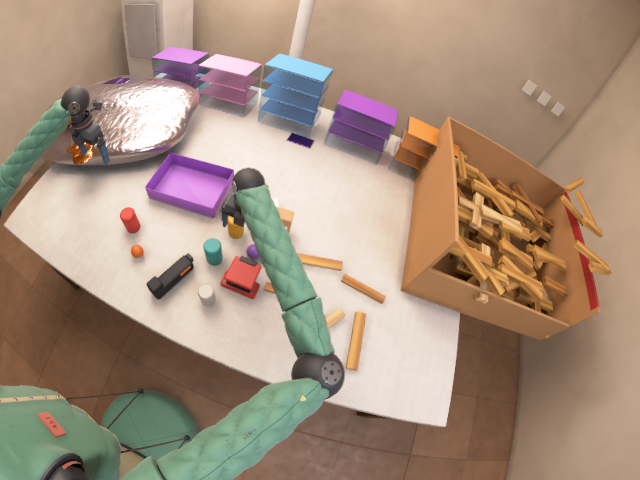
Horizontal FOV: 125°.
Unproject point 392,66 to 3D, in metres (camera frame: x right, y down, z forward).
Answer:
(0.629, -1.506, 2.189)

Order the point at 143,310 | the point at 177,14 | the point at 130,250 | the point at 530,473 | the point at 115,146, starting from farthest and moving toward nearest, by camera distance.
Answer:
1. the point at 177,14
2. the point at 530,473
3. the point at 115,146
4. the point at 130,250
5. the point at 143,310

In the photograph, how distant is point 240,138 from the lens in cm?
137.1

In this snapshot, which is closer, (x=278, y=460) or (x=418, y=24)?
(x=278, y=460)

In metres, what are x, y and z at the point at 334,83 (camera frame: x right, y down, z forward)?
(0.136, -1.469, 2.486)

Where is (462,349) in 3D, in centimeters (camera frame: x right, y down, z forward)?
(100.8, 77.4, 180.9)

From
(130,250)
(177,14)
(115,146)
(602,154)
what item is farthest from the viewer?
(177,14)

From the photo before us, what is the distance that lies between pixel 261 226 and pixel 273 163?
735mm

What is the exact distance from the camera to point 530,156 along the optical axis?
2.35 meters

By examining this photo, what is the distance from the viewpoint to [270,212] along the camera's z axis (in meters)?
0.69

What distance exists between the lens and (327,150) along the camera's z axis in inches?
57.36

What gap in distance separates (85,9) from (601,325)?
4.62 metres

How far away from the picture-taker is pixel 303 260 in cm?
107.5

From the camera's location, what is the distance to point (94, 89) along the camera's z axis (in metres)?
1.08

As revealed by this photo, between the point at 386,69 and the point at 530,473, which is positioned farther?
the point at 386,69

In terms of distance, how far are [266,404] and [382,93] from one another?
8.681 feet

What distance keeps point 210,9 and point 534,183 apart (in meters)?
3.04

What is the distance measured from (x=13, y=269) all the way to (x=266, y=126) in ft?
6.99

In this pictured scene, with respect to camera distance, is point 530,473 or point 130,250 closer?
point 130,250

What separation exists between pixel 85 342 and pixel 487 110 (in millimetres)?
3539

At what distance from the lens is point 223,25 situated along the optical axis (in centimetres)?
219.7

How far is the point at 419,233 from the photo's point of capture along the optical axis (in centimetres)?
113.9

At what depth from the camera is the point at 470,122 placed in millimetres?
2351
